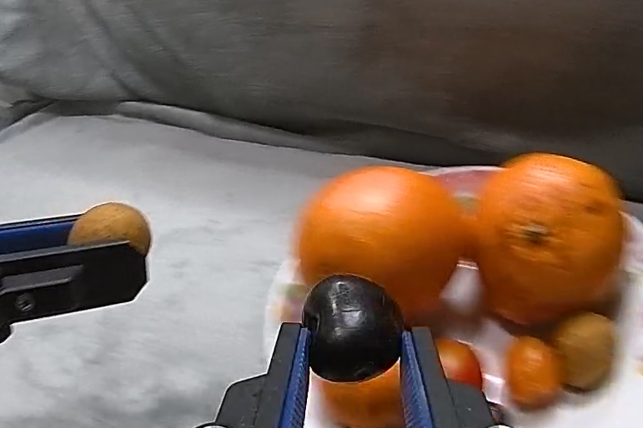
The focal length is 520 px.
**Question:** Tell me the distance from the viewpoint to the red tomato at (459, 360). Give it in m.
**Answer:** 0.181 metres

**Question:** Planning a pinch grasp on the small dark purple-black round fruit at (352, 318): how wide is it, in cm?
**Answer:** 2.3 centimetres

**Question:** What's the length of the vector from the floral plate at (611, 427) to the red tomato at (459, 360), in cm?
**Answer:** 6.4 centimetres

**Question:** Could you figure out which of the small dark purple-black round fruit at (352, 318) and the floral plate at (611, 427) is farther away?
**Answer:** the floral plate

